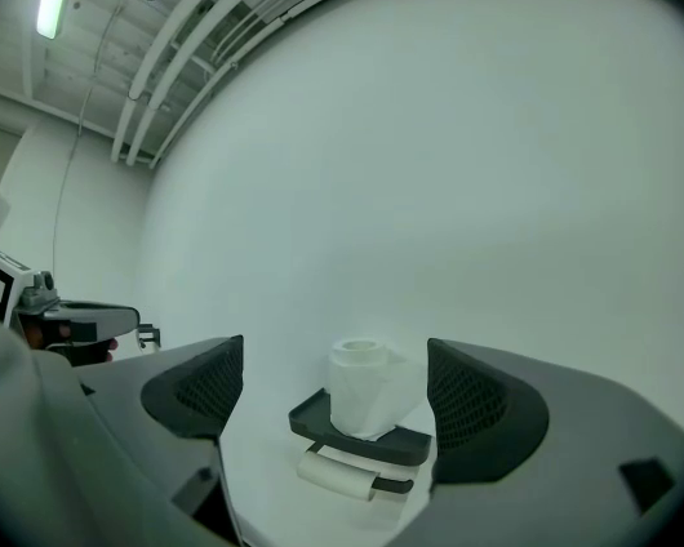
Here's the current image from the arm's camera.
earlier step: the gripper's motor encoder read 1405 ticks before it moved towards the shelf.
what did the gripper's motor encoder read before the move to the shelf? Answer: it read 1405 ticks.
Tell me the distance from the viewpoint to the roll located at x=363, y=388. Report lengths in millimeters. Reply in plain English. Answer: It's 206 millimetres away.
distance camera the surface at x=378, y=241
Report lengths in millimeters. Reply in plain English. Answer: Looks like 272 millimetres.
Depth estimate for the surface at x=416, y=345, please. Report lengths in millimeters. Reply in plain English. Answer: Looks like 238 millimetres.
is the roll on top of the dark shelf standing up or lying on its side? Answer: it's standing upright on its end.
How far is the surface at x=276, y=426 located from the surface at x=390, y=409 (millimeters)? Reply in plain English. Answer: My estimate is 267 millimetres.
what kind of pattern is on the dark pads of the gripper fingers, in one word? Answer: grid
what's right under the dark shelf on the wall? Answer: a white roll on a dark bar
